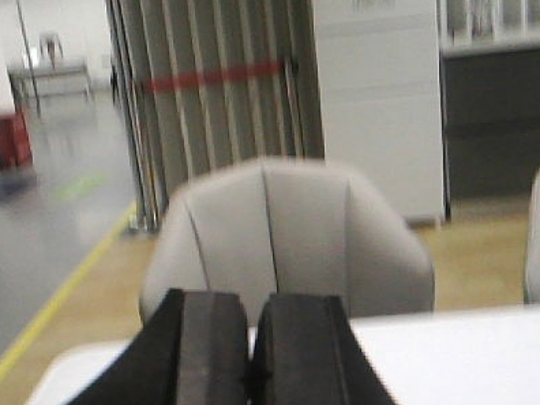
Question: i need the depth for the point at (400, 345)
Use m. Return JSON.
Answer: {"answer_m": 0.860}

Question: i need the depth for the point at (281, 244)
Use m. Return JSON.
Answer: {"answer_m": 1.212}

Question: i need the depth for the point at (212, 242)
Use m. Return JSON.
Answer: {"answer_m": 1.176}

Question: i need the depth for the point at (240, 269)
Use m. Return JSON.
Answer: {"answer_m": 1.190}

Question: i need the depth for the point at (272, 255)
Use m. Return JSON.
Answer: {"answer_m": 1.216}

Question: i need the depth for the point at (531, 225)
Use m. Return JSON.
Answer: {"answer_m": 1.062}

